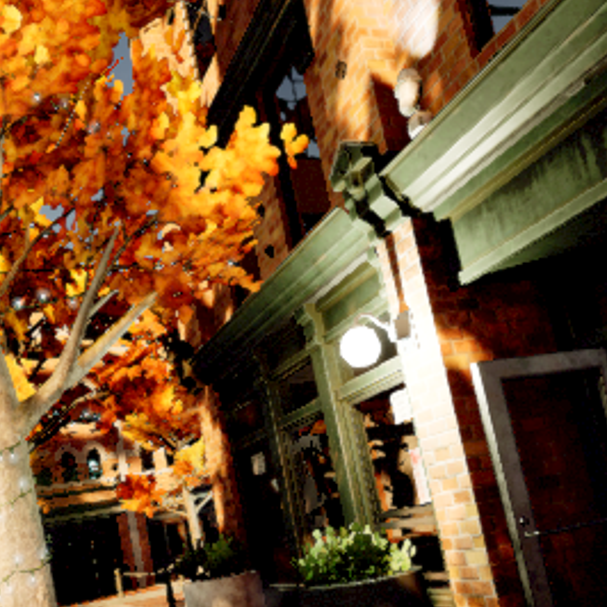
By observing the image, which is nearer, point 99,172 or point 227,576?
point 99,172

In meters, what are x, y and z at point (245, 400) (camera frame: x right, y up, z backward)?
(-0.79, -1.31, -9.51)

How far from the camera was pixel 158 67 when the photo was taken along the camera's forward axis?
3.87 metres

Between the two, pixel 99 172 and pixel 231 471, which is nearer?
pixel 99 172

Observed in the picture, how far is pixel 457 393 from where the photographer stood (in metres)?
5.51

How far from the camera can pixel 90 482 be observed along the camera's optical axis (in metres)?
25.7

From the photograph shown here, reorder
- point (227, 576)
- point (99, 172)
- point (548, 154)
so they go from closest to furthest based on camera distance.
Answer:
point (99, 172) → point (548, 154) → point (227, 576)

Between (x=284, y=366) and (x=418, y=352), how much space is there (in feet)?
8.82

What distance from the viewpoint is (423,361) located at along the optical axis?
227 inches

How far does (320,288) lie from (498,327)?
1.86 metres

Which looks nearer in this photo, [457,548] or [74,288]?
[457,548]

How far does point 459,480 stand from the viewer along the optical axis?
540cm

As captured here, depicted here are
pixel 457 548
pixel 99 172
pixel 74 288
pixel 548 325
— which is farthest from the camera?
pixel 74 288

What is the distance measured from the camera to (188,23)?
424 inches

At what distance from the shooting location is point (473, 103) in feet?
16.6

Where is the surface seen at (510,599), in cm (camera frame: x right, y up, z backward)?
(144, -210, -510)

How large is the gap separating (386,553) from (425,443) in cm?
93

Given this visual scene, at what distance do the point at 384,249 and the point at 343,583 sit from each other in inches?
107

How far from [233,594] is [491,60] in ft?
21.3

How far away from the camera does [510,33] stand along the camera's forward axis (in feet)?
16.8

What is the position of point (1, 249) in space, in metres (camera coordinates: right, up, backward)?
(-4.03, 0.68, -9.49)

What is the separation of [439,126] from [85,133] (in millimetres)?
7438

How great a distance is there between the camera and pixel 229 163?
3.95 m
